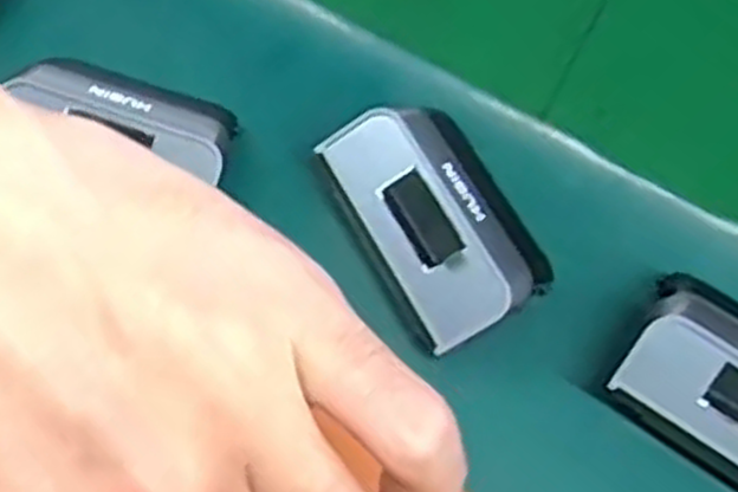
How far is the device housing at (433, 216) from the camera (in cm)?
29.0
